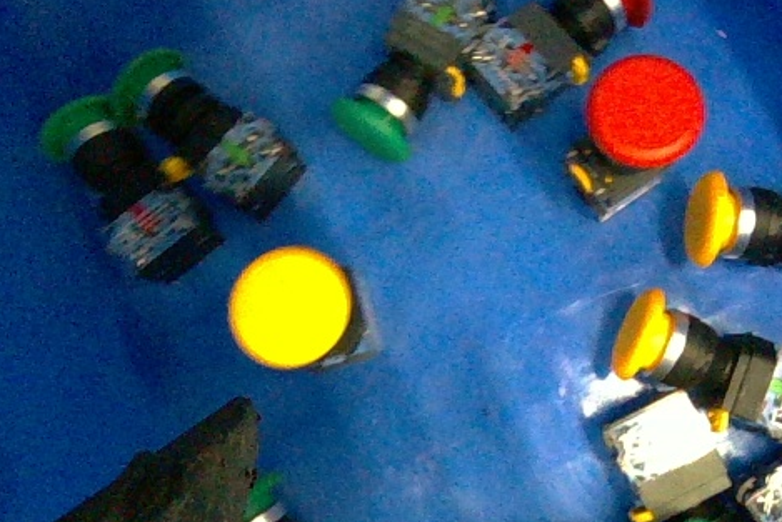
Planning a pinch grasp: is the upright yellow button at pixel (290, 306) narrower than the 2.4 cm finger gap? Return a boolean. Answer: false
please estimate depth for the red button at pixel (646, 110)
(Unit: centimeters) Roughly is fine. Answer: about 22 cm
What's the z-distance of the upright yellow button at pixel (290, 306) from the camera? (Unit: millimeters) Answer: about 204 mm
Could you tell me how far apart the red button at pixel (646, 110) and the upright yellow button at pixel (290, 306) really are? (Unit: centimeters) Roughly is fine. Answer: about 13 cm
